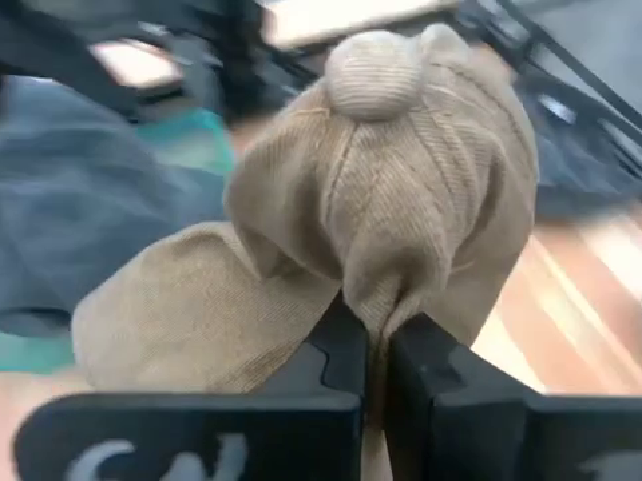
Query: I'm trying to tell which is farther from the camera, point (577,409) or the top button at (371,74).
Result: The top button at (371,74)
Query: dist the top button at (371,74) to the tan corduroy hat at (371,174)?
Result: Approx. 2.1 centimetres
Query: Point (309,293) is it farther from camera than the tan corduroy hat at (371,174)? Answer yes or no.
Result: Yes
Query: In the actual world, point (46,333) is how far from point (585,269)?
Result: Approx. 50.4 centimetres
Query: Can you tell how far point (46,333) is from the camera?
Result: Approx. 33.9 centimetres
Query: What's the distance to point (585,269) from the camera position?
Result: Approx. 44.9 centimetres
